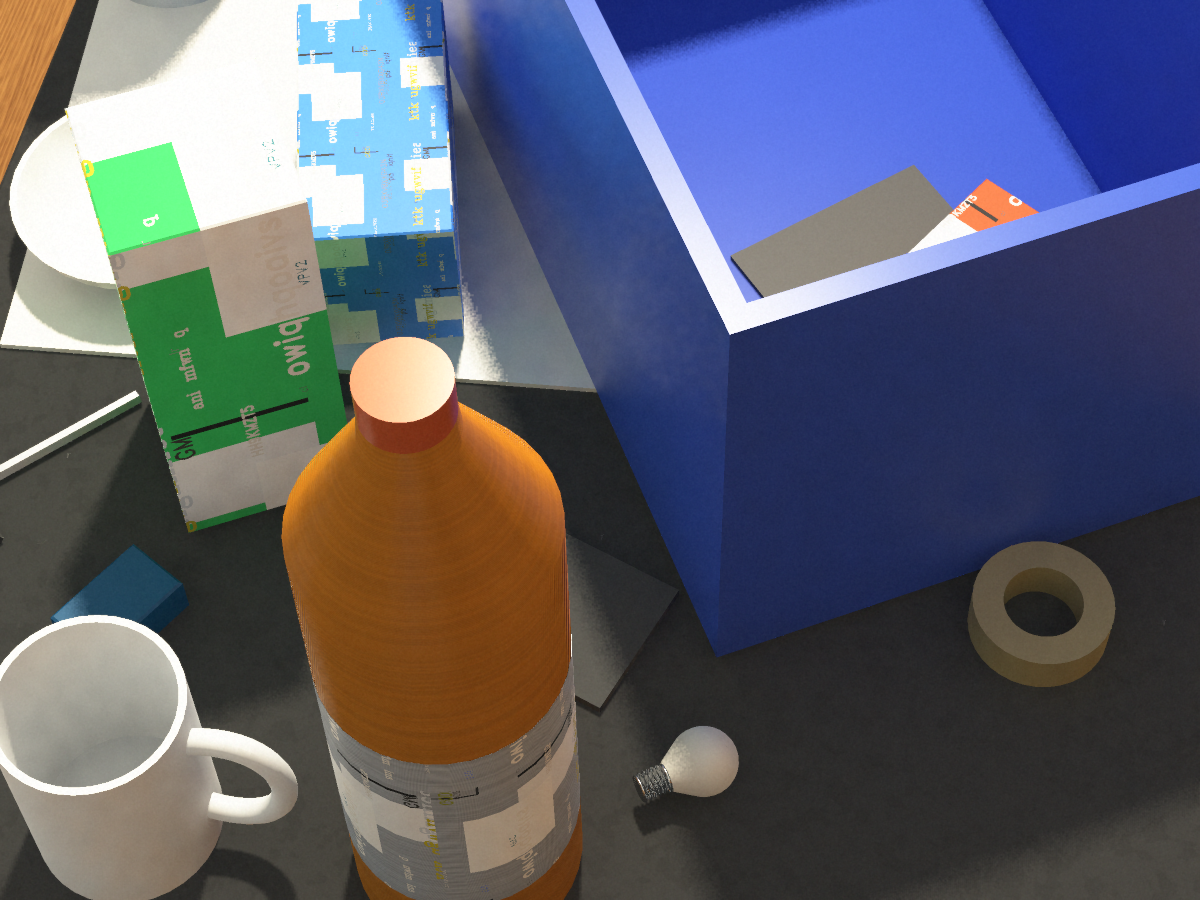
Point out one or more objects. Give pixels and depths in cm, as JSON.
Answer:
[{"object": "bottle", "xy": [439, 639], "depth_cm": 76.5}]

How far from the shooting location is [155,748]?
100.5cm

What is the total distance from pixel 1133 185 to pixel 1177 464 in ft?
0.635

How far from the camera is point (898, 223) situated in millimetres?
1138

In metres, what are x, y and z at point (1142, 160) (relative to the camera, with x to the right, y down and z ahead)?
(0.234, -0.125, 1.096)

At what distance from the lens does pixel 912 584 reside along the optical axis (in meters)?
1.034

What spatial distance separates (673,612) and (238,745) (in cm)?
20.5

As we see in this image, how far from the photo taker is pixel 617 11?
1216 millimetres

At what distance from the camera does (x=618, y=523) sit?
3.489 ft

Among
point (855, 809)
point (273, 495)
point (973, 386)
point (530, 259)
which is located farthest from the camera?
point (530, 259)

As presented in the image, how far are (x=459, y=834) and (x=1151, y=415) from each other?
0.322 meters

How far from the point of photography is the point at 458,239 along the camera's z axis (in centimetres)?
111.9

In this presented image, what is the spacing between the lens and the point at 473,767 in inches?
32.90

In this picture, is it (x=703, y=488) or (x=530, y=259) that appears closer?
(x=703, y=488)

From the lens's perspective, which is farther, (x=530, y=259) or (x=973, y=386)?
(x=530, y=259)

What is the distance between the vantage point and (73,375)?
3.643ft

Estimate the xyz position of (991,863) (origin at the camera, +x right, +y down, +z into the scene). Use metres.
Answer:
(0.150, 0.158, 0.975)

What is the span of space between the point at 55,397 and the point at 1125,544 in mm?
461
